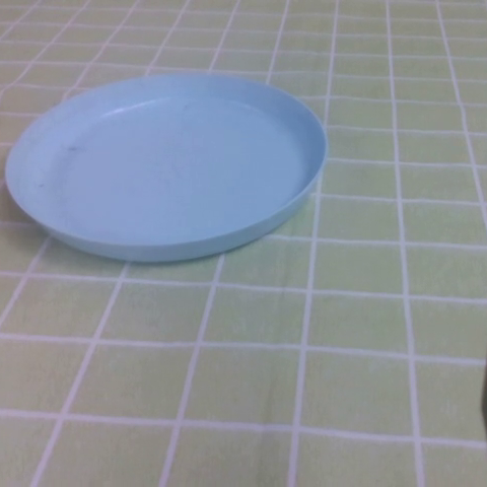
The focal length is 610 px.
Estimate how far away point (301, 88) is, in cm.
45.4
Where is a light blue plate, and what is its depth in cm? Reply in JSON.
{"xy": [174, 166], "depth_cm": 37.5}
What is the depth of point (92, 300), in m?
0.298
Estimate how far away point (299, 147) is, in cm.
38.4
